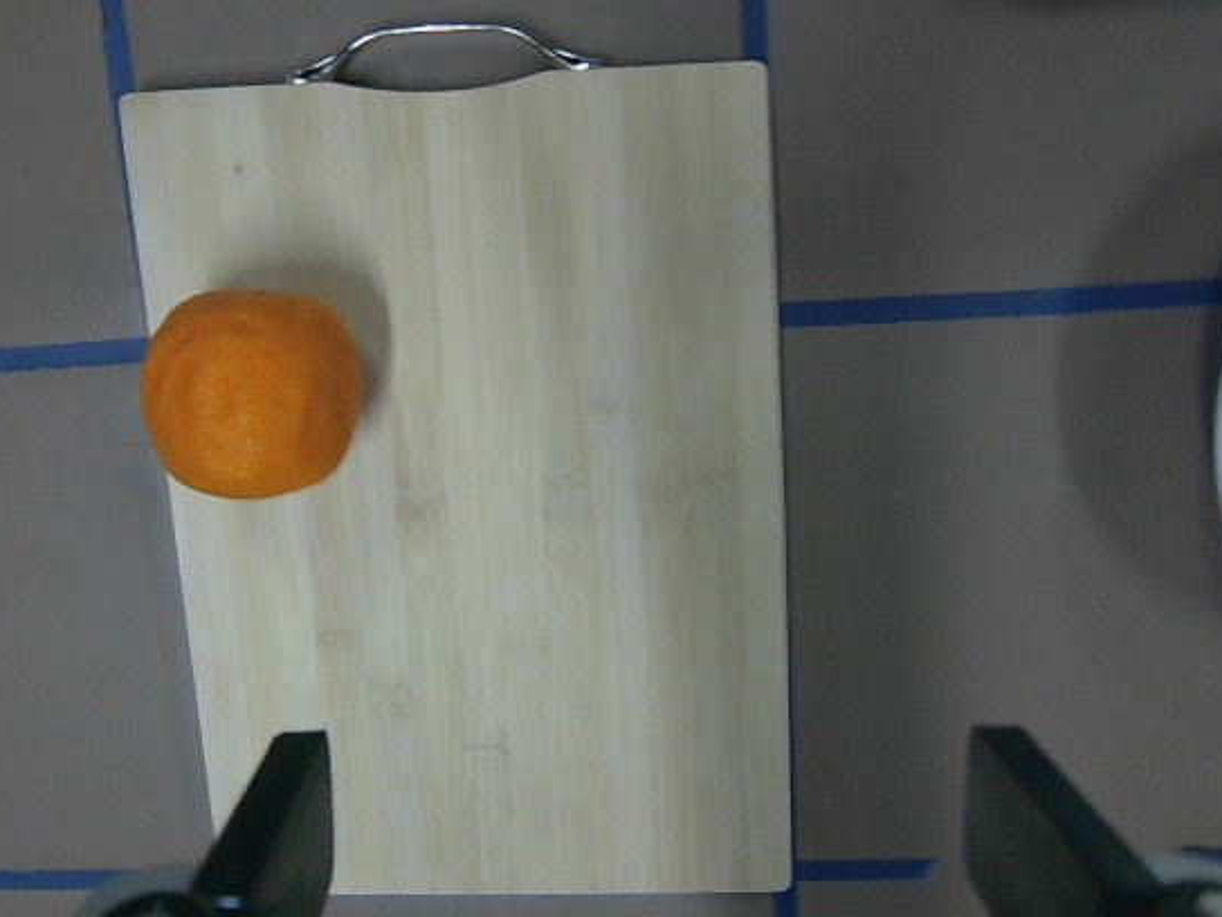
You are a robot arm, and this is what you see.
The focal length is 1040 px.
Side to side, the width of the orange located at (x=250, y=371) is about 7.1 cm.
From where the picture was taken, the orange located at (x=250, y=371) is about 33.4 cm away.
